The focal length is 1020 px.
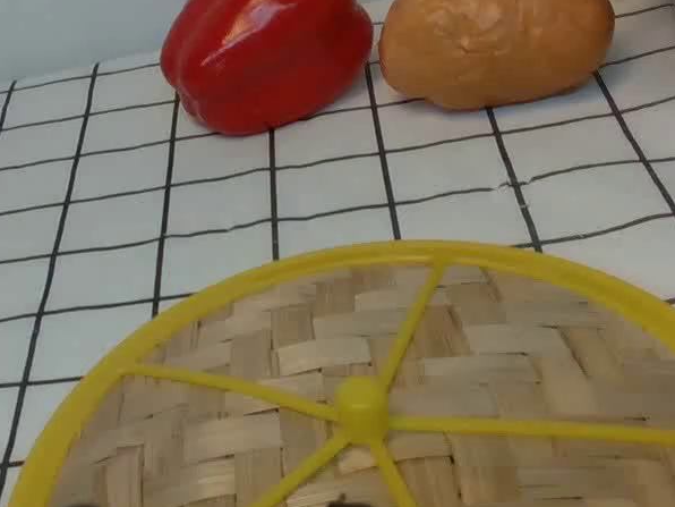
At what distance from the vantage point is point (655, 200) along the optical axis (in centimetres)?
39.0

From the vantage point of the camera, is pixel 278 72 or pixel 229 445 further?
pixel 278 72

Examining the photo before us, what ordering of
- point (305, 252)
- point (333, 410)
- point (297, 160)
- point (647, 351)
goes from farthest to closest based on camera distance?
1. point (297, 160)
2. point (305, 252)
3. point (647, 351)
4. point (333, 410)

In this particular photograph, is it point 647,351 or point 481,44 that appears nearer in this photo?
point 647,351

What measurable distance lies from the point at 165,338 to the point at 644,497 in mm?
155

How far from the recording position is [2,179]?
0.47 metres

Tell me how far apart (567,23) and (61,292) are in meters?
0.23

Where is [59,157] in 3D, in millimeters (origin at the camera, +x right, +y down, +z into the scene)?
(-132, -46, 478)

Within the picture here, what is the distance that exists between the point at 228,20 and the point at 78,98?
0.12 meters

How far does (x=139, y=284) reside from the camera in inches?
15.46

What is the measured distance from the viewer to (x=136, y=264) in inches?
15.88

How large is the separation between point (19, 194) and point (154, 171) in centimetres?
6.4

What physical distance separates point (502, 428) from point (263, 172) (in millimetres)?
199

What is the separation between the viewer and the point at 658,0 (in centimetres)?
50.7

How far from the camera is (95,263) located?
40.7cm

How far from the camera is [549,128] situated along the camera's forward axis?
43.7cm

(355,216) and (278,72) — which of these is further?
(278,72)

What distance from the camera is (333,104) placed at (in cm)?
47.8

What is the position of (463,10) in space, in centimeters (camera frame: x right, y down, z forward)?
(4.9, -9.5, 42.5)

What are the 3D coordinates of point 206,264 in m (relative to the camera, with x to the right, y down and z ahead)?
(-0.051, 0.004, 0.397)

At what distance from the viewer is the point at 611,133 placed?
0.43m

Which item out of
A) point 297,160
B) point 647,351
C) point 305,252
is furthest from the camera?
point 297,160

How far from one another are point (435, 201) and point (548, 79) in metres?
0.07
